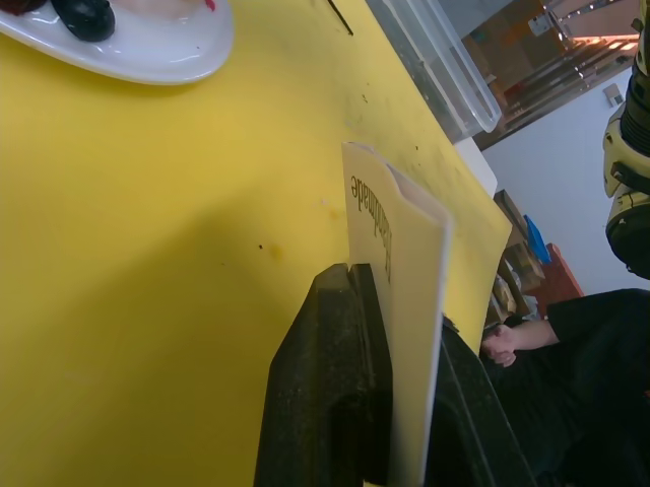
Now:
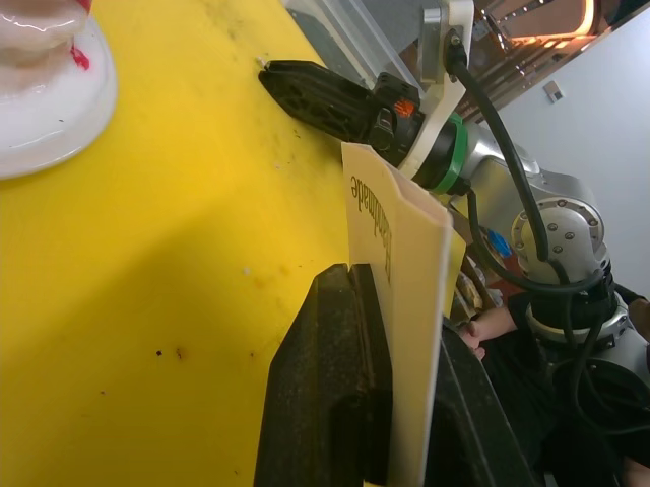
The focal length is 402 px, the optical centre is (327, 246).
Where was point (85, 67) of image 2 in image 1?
[212, 8]
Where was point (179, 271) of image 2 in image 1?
[276, 185]
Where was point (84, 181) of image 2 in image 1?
[207, 101]
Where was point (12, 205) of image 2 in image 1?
[161, 109]
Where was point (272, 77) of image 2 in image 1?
moved
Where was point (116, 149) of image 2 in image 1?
[229, 82]
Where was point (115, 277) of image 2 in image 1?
[232, 178]
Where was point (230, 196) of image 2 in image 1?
[313, 137]
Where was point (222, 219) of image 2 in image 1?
[308, 154]
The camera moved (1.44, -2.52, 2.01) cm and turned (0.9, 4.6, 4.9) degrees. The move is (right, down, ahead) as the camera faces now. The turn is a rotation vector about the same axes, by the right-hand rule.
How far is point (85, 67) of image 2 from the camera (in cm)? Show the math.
Match in image 1: (212, 8)
Lens distortion: small
Corrected for the turn = (212, 8) rotated by (-0.9, -4.6, -4.9) degrees = (157, 22)
Parallax in x = 157 - 85 = 72 px
Pixels from centre = 157 - 327 = -170 px
Depth = (focal length * move right - pixels from centre * move ahead) / parallax = (402 * 1.44 - (-170) * 2.01) / 72 = (578.88 - (-341.7)) / 72 = 920.58 / 72 = 12.8 cm
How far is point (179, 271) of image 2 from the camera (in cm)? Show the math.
Match in image 1: (276, 185)
Lens distortion: small
Corrected for the turn = (276, 185) rotated by (-0.9, -4.6, -4.9) degrees = (238, 197)
Parallax in y = 197 - 271 = -74 px
Pixels from centre = 197 - 246 = -49 px
Depth = (focal length * move down - pixels from centre * move ahead) / parallax = (402 * (-2.52) - (-49) * 2.01) / (-74) = (-1013.04 - (-98.49)) / (-74) = -914.55 / (-74) = 12.4 cm
